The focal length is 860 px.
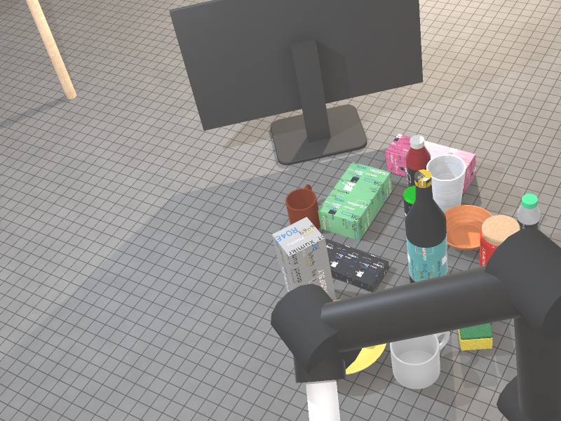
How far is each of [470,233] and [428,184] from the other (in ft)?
1.078

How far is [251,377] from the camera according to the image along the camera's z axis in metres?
1.638

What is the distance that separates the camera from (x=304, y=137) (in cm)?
209.0

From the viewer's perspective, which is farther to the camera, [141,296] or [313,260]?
[141,296]

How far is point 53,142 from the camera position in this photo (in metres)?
2.252

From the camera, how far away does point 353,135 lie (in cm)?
206.7

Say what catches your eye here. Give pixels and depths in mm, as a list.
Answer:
- monitor (297, 65): 1915 mm
- box (355, 201): 1842 mm

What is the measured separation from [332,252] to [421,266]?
22.6 cm

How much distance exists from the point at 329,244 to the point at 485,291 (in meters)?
0.772

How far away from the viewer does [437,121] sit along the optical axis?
2070 millimetres

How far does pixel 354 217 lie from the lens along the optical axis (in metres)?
1.809

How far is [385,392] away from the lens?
156.8 centimetres

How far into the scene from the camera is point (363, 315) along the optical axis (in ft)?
3.786

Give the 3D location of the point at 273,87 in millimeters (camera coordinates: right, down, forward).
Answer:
(-17, -285, 1978)

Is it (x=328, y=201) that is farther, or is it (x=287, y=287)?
(x=328, y=201)

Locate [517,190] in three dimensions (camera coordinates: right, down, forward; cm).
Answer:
(51.9, -4.4, 186.9)

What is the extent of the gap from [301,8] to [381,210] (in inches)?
18.60

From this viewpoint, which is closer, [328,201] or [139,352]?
[139,352]
